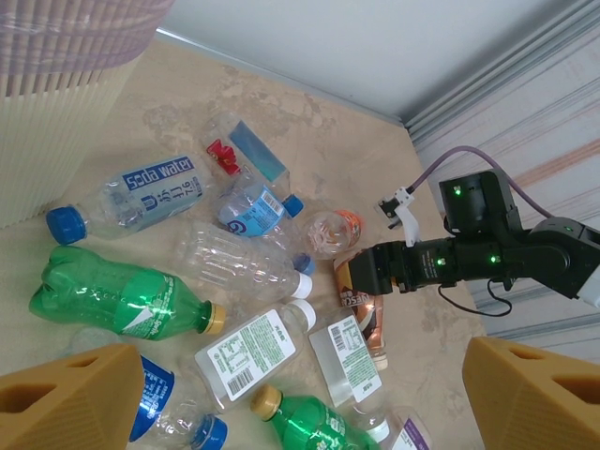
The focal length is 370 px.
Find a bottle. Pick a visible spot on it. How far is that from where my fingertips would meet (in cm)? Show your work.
Where the fingertips would meet: at (299, 356), depth ≈ 9.4 cm
Bottle: at (126, 299), depth ≈ 29.8 cm
Forward = object depth - fingertip depth = 29.8 - 9.4 = 20.4 cm
Right of the fingertips ≈ -14.0 cm
Down from the fingertips ≈ 2.9 cm
Distance = √(forward² + right² + down²) = √(20.4² + (-14.0)² + 2.9²) = 24.9 cm
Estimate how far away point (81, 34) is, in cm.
15.8
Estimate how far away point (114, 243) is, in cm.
35.9
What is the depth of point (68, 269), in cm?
28.5
